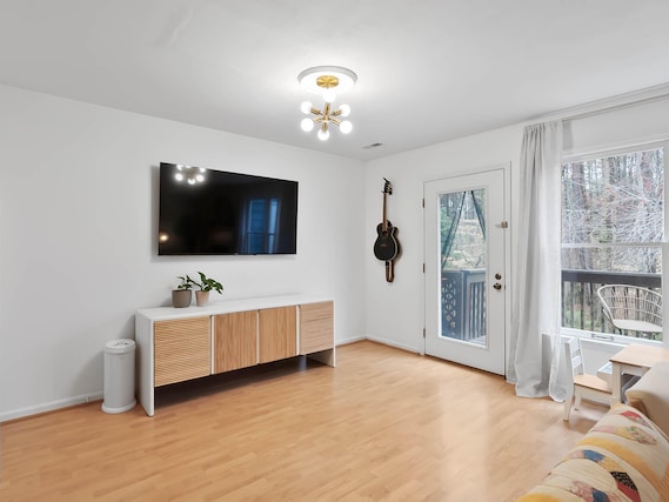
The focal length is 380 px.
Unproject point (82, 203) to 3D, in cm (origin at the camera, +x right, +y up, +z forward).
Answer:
(-209, 39, 311)

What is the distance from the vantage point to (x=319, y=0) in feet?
6.04

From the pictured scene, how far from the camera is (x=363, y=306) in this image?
5.26 meters

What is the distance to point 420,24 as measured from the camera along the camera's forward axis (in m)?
2.03

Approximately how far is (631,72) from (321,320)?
10.7ft

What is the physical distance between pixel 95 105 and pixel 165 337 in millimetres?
2039

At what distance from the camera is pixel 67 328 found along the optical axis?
3.04 m

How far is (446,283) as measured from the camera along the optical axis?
4334 mm

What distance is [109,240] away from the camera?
324cm

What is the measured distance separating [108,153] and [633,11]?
372 centimetres

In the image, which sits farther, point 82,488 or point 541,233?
point 541,233

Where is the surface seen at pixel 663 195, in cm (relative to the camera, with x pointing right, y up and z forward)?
(252, 42, 290)

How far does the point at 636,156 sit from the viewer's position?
3.05 meters

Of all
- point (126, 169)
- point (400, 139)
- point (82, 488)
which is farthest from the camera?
point (400, 139)

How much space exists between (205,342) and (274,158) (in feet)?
7.21

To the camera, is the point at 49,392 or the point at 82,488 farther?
the point at 49,392

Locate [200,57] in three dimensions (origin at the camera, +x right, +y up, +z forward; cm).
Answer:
(-85, 123, 239)

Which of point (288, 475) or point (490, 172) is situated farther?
point (490, 172)

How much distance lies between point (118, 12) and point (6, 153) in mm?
1669

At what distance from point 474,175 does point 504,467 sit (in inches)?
109

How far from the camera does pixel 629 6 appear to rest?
1.89 metres

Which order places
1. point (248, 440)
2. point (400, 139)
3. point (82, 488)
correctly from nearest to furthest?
point (82, 488), point (248, 440), point (400, 139)

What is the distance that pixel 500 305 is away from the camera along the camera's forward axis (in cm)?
383
